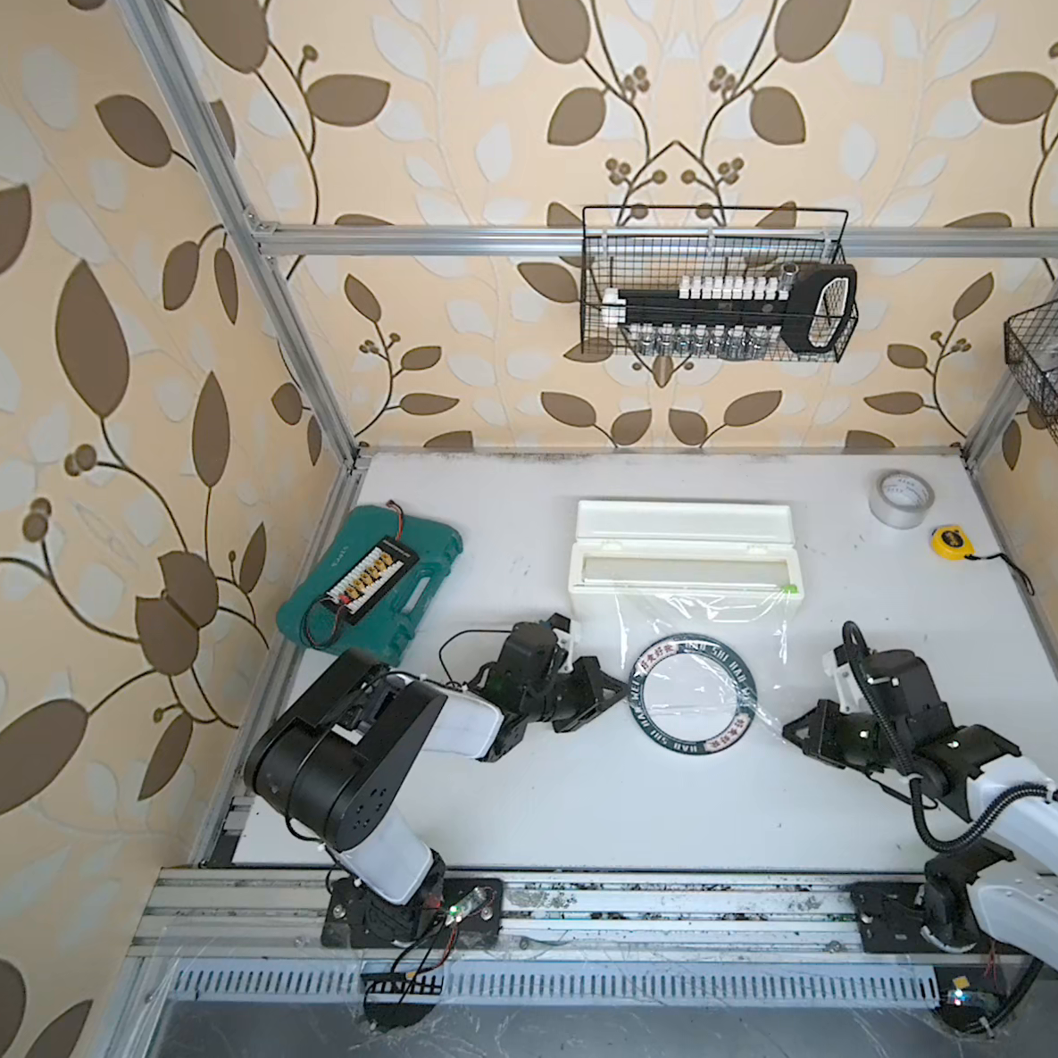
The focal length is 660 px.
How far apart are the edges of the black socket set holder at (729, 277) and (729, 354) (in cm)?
10.4
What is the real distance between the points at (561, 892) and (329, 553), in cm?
59.7
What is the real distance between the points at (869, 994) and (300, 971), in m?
0.62
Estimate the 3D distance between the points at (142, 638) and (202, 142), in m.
0.62
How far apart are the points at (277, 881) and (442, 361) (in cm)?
78.4
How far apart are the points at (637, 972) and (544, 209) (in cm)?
96.0
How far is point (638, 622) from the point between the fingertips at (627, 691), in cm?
9.6
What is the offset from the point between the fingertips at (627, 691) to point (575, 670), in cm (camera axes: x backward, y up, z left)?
6.7, 4.4, 6.7
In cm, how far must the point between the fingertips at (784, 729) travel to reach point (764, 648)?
12.2
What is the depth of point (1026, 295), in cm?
101.3
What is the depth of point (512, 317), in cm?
104.3
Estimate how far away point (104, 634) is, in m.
0.70
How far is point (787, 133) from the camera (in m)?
0.84
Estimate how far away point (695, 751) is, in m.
0.86
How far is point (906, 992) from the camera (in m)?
0.71
